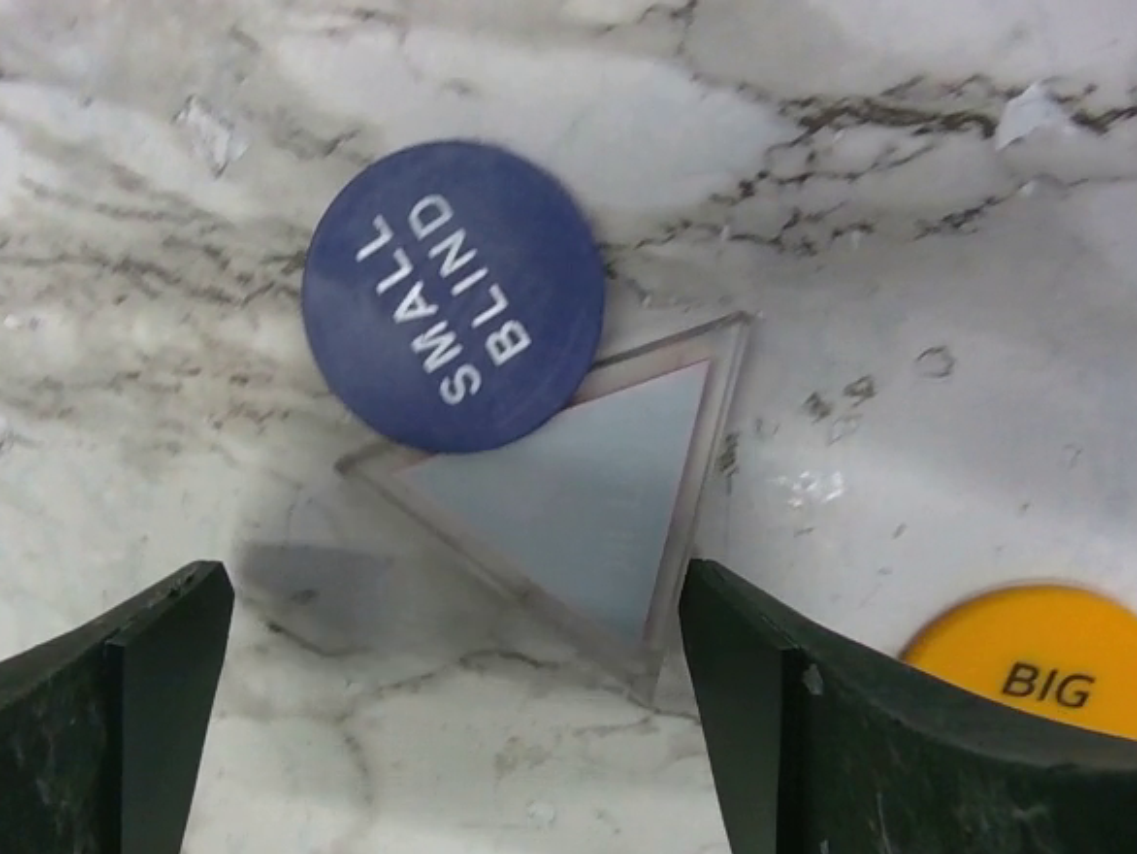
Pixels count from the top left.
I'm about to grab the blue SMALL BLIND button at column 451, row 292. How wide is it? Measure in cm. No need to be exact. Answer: The estimated width of the blue SMALL BLIND button at column 451, row 292 is 5 cm.
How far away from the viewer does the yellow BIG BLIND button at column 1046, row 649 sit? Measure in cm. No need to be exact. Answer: Looking through the camera, the yellow BIG BLIND button at column 1046, row 649 is about 15 cm away.
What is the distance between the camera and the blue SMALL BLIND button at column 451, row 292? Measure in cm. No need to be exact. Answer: From the lens, the blue SMALL BLIND button at column 451, row 292 is about 13 cm away.
